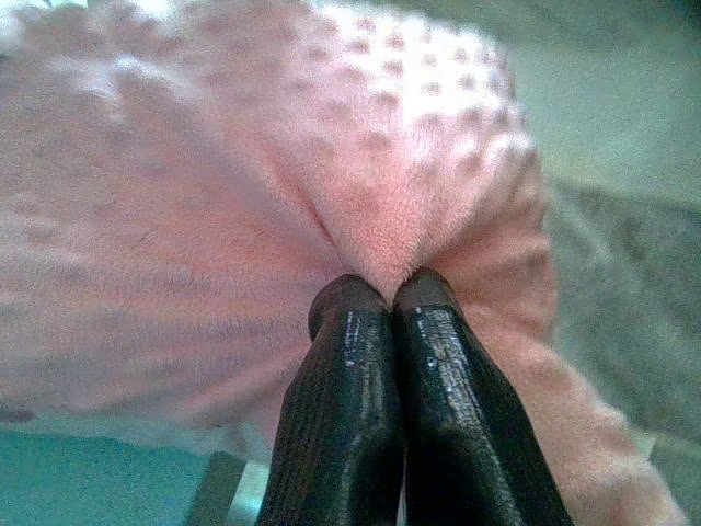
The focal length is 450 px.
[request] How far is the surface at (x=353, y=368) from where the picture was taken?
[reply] It's about 6.1 centimetres away.
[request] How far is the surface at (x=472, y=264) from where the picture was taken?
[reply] It's about 10.8 centimetres away.
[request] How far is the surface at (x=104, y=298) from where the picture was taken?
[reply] It's about 11.0 centimetres away.
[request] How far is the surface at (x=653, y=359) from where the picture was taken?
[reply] It's about 47.8 centimetres away.
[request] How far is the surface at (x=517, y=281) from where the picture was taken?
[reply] It's about 11.7 centimetres away.
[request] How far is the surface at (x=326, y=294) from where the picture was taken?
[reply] It's about 8.5 centimetres away.
